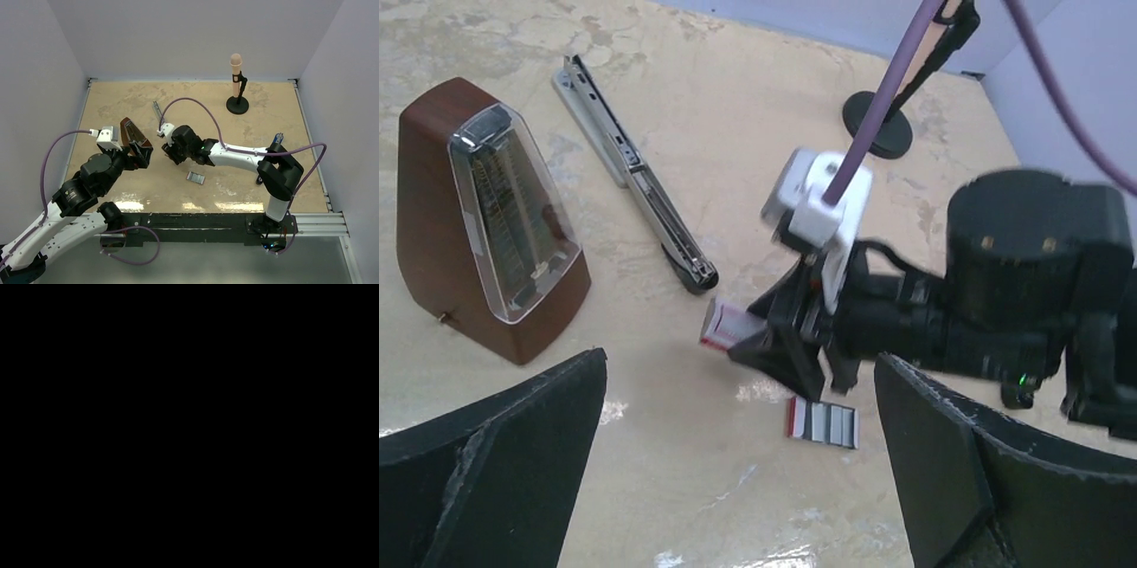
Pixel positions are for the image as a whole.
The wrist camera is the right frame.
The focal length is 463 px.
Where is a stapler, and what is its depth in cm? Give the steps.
Location: (633, 178)
Opposite edges: (617, 185), (649, 166)
Size in the image = √((649 − 617)² + (185 − 166)²) = 37 px
True size ≈ 3.7 cm
Distance = focal length × true size / size in the image = 463 × 3.7 / 37 = 46.3 cm
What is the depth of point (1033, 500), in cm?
6.4
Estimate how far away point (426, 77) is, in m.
0.424
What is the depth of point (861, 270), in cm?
28.1
